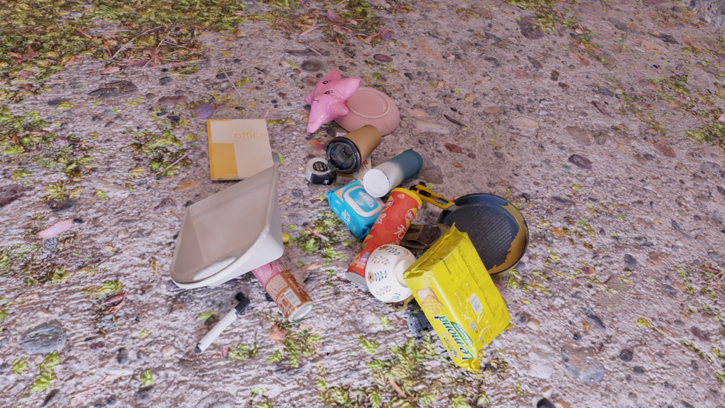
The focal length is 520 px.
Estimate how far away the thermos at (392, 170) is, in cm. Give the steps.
Edges: (364, 189), (422, 158)
Actual size across the view ≈ 15.1 cm
Apparent size = √((422 - 364)² + (189 - 158)²) = 66 px
Distance = focal length × actual size / apparent size = 520 × 15.1 / 66 = 119.0 cm
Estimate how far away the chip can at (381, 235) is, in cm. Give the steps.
Edges: (412, 190), (357, 285)
Actual size across the view ≈ 22.4 cm
Apparent size = √((412 - 357)² + (285 - 190)²) = 110 px
Distance = focal length × actual size / apparent size = 520 × 22.4 / 110 = 105.9 cm
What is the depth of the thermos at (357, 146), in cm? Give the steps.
Edges: (374, 126), (337, 172)
Actual size across the view ≈ 14.0 cm
Apparent size = √((374 - 337)² + (172 - 126)²) = 59 px
Distance = focal length × actual size / apparent size = 520 × 14.0 / 59 = 123.4 cm
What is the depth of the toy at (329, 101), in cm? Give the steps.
Edges: (338, 69), (312, 133)
Actual size across the view ≈ 17.5 cm
Apparent size = √((338 - 312)² + (133 - 69)²) = 69 px
Distance = focal length × actual size / apparent size = 520 × 17.5 / 69 = 131.9 cm
